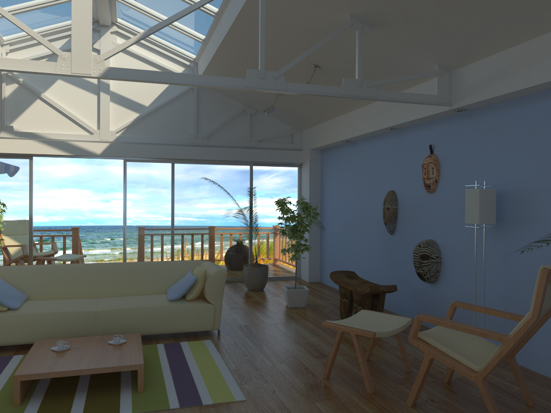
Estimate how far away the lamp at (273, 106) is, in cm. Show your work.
Edge pixels: (281, 94), (265, 114)
Real size ~ 37.3 cm
Size in the image = sqrt((281 - 265)**2 + (114 - 94)**2) = 26 px
Focal length ~ 480 px
Depth = focal length * real size / size in the image = 480 * 37.3 / 26 = 688.6 cm
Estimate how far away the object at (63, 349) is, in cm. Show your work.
Edge pixels: (51, 349), (70, 347)
Real size ~ 14.3 cm
Size in the image = sqrt((70 - 51)**2 + (349 - 347)**2) = 19 px
Depth = focal length * real size / size in the image = 480 * 14.3 / 19 = 361.3 cm
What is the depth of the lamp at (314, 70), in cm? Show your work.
Edge pixels: (315, 64), (309, 84)
Real size ~ 23.8 cm
Size in the image = sqrt((315 - 309)**2 + (84 - 64)**2) = 21 px
Depth = focal length * real size / size in the image = 480 * 23.8 / 21 = 544.0 cm
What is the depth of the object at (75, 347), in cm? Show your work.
Edge pixels: (65, 347), (81, 346)
Real size ~ 12.1 cm
Size in the image = sqrt((81 - 65)**2 + (347 - 346)**2) = 16 px
Depth = focal length * real size / size in the image = 480 * 12.1 / 16 = 363.0 cm
